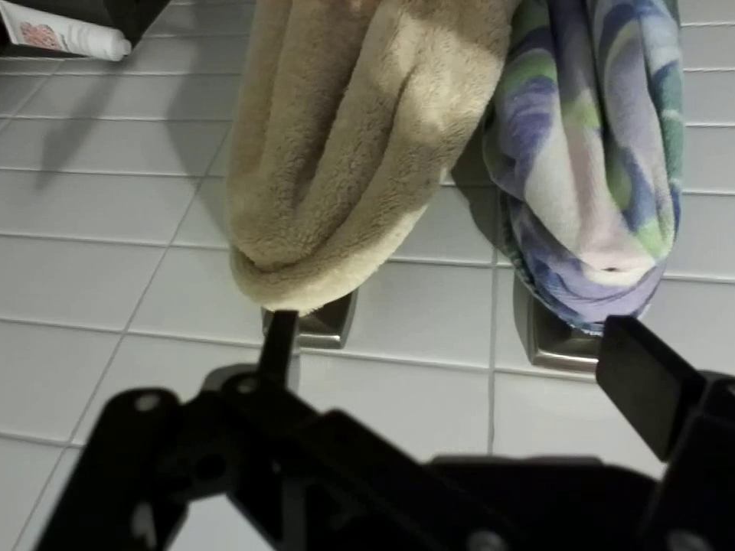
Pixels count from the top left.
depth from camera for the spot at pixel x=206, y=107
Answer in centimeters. About 49.9 centimeters from the camera.
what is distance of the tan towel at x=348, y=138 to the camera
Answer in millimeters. It's roughly 277 millimeters from the lens.
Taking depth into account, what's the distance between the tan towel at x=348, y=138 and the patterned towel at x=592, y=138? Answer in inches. Estimated: 4.7 inches.
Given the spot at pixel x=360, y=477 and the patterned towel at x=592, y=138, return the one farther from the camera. The patterned towel at x=592, y=138 is further.
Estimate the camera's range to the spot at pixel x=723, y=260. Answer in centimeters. It's 34.5 centimeters away.
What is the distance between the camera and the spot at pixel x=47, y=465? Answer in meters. It's about 0.306 meters away.
